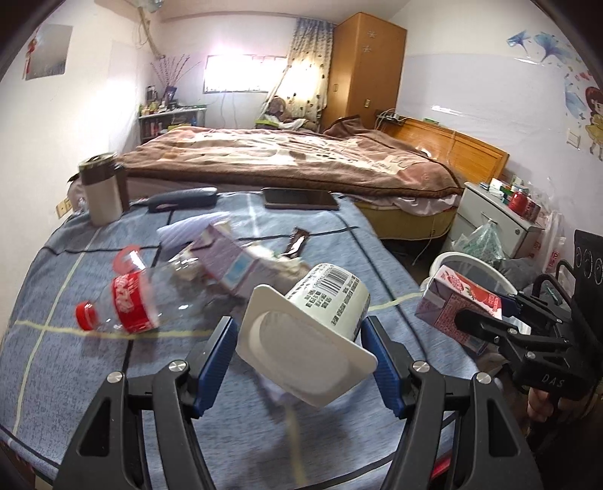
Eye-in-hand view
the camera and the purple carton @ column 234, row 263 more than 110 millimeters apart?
Yes.
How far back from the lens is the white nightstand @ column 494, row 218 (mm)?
709 millimeters.
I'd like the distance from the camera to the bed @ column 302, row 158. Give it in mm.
1048 millimeters.
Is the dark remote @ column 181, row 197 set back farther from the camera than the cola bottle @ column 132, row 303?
Yes.
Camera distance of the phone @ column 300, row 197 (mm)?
473 millimeters.
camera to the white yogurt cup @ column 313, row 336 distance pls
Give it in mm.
92 millimeters.
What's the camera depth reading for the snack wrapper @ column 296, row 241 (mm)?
344 millimeters.
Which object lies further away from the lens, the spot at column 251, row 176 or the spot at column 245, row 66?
The spot at column 245, row 66.
